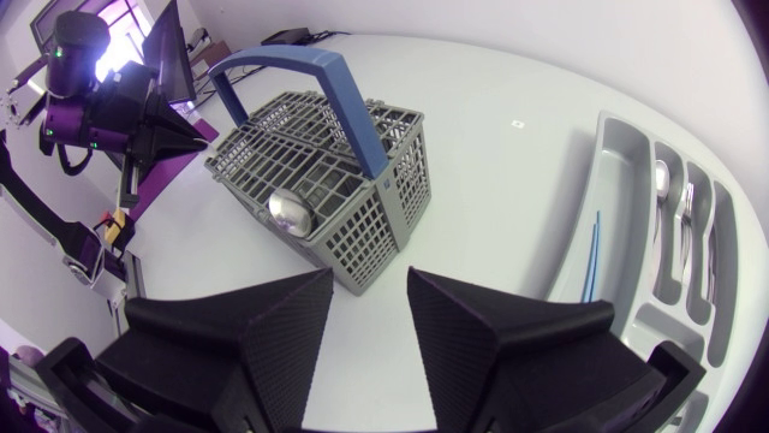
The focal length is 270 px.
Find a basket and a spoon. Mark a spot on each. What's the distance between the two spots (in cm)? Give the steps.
Basket: pixel (290, 149), depth ≈ 24.1 cm
Spoon: pixel (290, 208), depth ≈ 17.0 cm
Difference in the image plane ≈ 5.8 cm
Depth difference = 24.1 − 17.0 = 7.1 cm
Total distance = √(difference in the image plane² + depth difference²) = √(5.8² + 7.1²) = 9.2 cm
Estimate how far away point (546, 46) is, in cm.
43.5
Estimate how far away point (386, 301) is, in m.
0.26
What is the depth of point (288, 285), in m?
0.09
